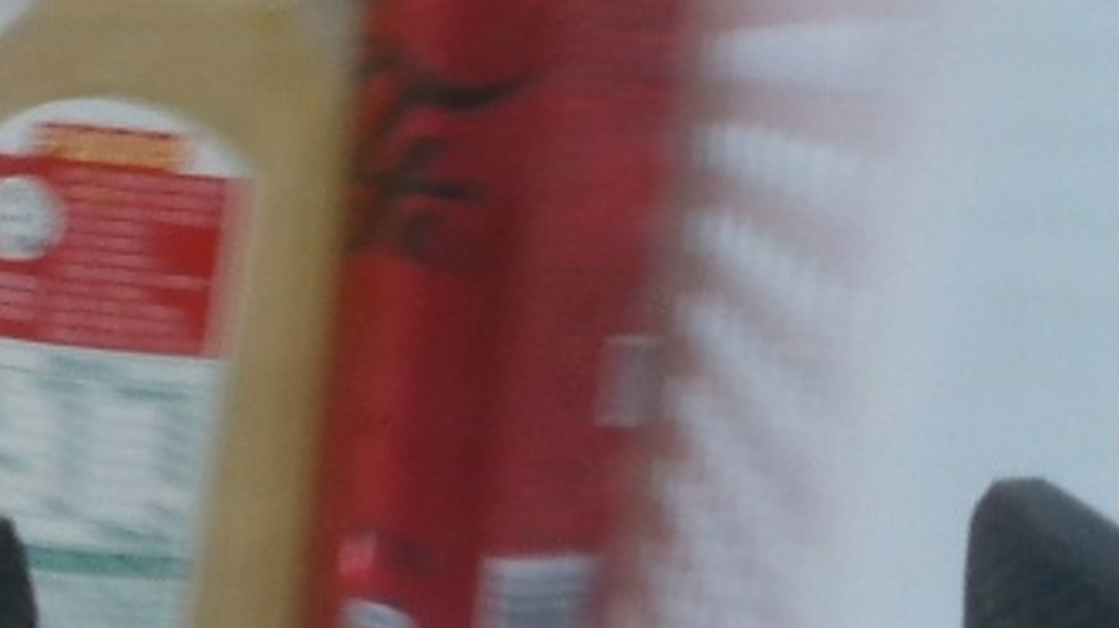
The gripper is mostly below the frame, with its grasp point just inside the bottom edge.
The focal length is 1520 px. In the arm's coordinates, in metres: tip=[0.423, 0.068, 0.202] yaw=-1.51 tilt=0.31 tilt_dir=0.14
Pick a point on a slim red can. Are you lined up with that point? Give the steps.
Slim red can: pixel (502, 334)
Going straight down, the gripper lands at: (521, 379)
Gap right in the image: about -0.003 m
Gap up in the image: about 0.007 m
Image right, in the arm's axes = (cos(yaw), sin(yaw)) = (cos(-1.51), sin(-1.51)) = (0.061, -0.998)
Image up, in the arm's axes = (-sin(yaw), cos(yaw)) = (0.998, 0.061)
Move = gap right * image right + gap up * image up = -0.003 * (0.061, -0.998) + 0.007 * (0.998, 0.061) = (0.007, 0.003) m
Goal = tip + move = (0.423, 0.068) + (0.007, 0.003) = (0.430, 0.071) m
Distance to move = sqrt(0.007^2 + 0.003^2) = 0.008 m
Lined up (within 0.02 m)? 0.008 < 0.02, so yes
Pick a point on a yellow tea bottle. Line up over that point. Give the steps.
Yellow tea bottle: pixel (115, 263)
Going straight down, the gripper lands at: (521, 379)
Gap right in the image: about -0.058 m
Gap up in the image: about 0.023 m
Image right, in the arm's axes = (cos(yaw), sin(yaw)) = (cos(-1.51), sin(-1.51)) = (0.061, -0.998)
Image up, in the arm's axes = (-sin(yaw), cos(yaw)) = (0.998, 0.061)
Move = gap right * image right + gap up * image up = -0.058 * (0.061, -0.998) + 0.023 * (0.998, 0.061) = (0.019, 0.059) m
Goal = tip + move = (0.423, 0.068) + (0.019, 0.059) = (0.442, 0.127) m
Distance to move = sqrt(0.019^2 + 0.059^2) = 0.062 m
Lined up to begin with (within 0.02 m)? 0.062 >= 0.02, so no
